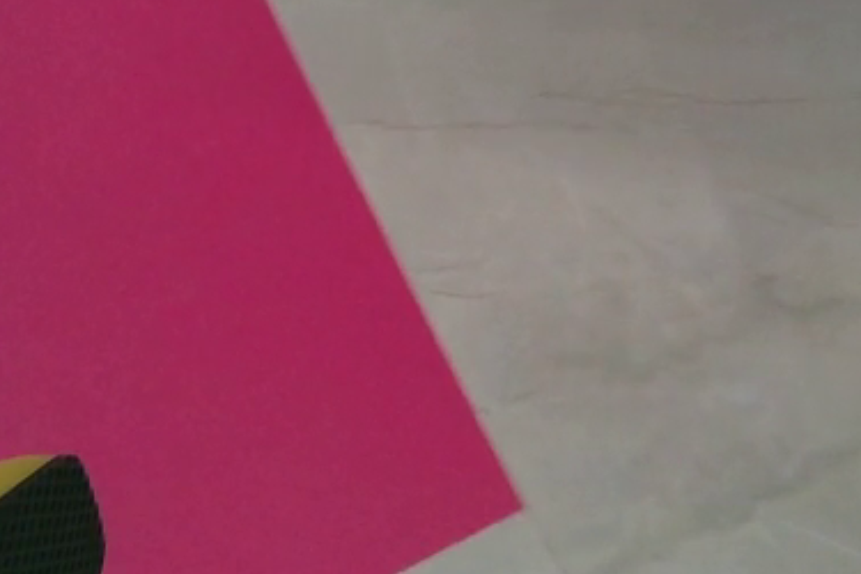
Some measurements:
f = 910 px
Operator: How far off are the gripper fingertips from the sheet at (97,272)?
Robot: 162 mm.
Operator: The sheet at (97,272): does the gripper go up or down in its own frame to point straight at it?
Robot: Down.
